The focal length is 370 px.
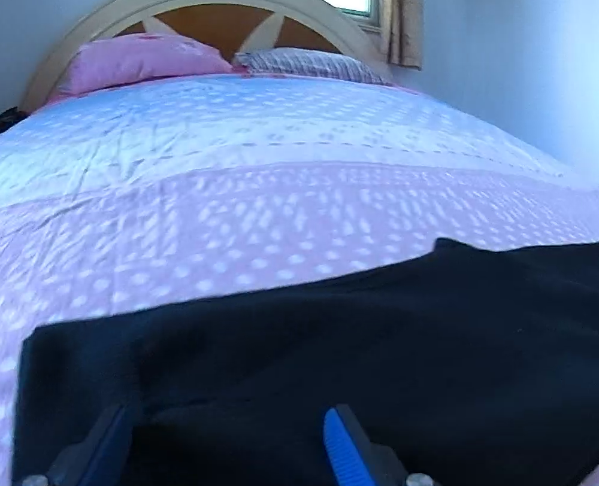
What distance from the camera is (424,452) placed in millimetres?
110

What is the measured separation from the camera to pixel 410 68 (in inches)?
76.43

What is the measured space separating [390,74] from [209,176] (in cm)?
190.0

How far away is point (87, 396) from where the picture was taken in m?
0.110

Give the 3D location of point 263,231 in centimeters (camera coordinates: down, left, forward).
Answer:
(-0.8, 2.5, 26.1)

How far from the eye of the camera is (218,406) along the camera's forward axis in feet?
0.382

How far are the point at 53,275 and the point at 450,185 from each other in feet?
1.322

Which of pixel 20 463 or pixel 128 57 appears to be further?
pixel 128 57

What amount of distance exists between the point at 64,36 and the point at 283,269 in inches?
70.73

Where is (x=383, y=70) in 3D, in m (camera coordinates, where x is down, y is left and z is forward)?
(-0.975, -0.501, 1.875)

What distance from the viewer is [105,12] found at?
51.06 inches

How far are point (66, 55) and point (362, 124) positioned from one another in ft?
4.979

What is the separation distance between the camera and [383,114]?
30.37 inches

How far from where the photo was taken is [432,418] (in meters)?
0.123

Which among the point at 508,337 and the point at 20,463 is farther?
the point at 508,337

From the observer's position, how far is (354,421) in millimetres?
94

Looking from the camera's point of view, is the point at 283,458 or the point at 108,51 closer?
the point at 283,458
